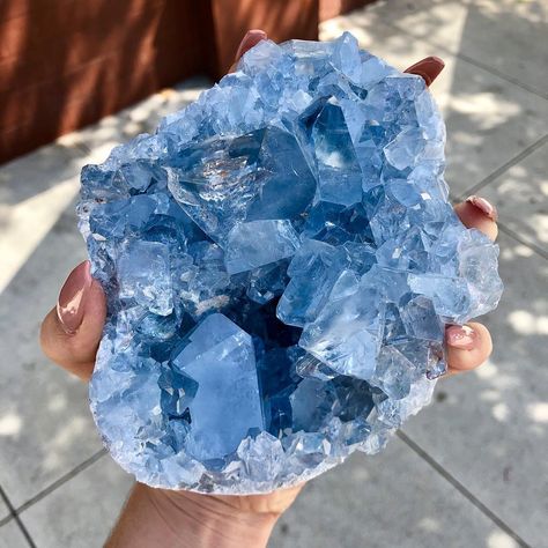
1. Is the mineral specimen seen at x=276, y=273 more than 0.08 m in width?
Yes.
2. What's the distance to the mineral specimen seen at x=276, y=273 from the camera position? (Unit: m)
Around 0.334 m.
